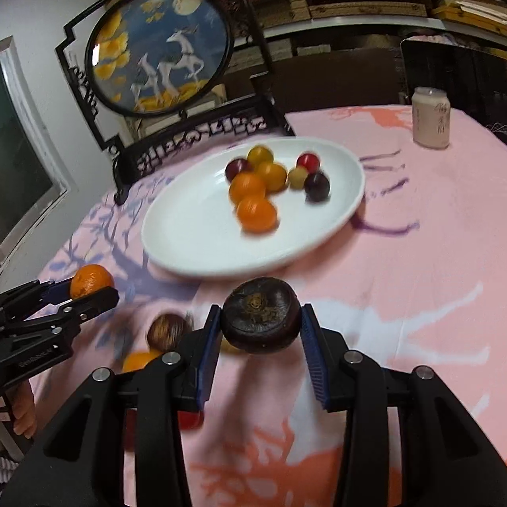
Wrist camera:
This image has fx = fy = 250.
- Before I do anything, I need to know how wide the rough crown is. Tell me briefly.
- The rough crown is approximately 3.9 cm in width.
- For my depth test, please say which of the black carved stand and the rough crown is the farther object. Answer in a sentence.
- Given the black carved stand and the rough crown, the farther one from the lens is the black carved stand.
